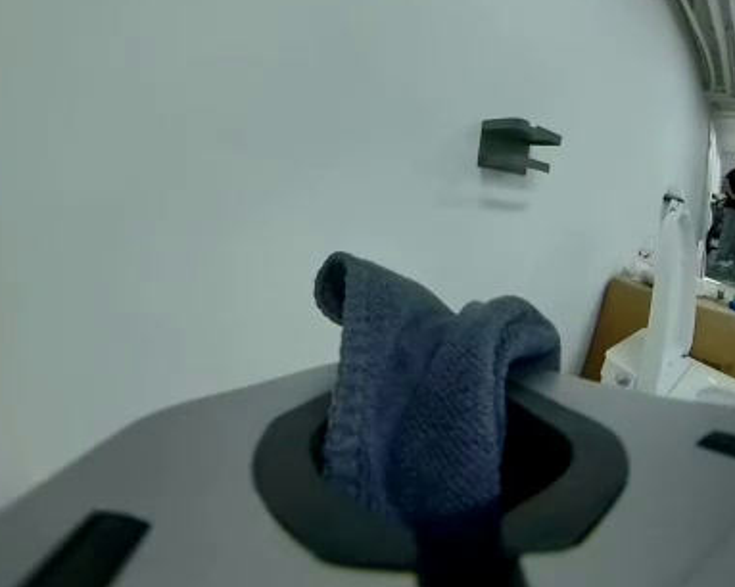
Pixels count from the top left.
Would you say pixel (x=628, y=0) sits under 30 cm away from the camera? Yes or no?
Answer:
no
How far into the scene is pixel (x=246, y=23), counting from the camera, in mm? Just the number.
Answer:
281
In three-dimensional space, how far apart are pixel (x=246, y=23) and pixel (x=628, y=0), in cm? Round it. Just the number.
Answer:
157
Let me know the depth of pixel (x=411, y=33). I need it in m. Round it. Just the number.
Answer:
0.36
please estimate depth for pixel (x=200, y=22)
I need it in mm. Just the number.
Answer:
261
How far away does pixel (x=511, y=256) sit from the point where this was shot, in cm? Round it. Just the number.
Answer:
65
